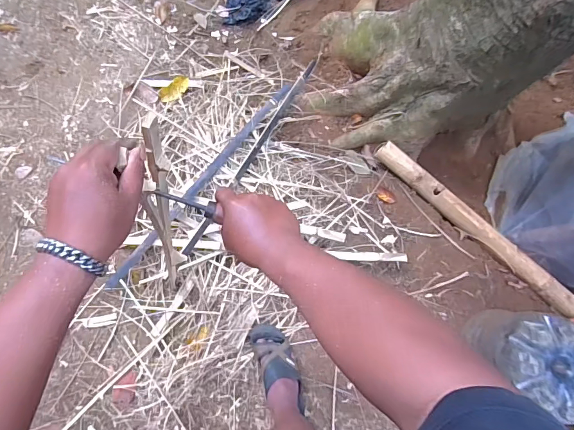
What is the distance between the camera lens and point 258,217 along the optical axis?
467 mm

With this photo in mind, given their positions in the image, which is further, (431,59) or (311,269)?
(431,59)

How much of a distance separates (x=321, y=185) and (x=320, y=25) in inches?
28.83

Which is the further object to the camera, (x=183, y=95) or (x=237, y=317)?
(x=183, y=95)

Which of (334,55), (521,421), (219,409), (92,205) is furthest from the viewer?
(334,55)

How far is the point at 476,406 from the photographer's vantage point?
273mm

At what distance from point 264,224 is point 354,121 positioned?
1069 mm

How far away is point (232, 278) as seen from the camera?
1195mm

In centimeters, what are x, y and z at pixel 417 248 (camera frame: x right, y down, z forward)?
(40.6, 9.6, 133.6)

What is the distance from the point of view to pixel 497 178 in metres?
1.554

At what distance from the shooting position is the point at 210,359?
1136 mm

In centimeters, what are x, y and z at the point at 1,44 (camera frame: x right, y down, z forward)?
(-111.9, -66.6, 126.9)

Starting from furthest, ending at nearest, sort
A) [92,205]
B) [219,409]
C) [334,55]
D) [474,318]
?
[334,55]
[474,318]
[219,409]
[92,205]

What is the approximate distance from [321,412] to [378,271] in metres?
0.443

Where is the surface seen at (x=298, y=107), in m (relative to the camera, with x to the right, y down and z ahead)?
(0.034, -0.395, 1.364)

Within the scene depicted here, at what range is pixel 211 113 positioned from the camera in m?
1.304

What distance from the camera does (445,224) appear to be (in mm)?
1361

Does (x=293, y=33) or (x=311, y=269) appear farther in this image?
(x=293, y=33)

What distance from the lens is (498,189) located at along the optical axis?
5.062 ft

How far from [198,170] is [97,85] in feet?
1.771

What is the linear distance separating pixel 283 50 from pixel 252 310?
1028 millimetres

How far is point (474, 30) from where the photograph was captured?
103.5 centimetres

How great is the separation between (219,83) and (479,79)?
824 millimetres
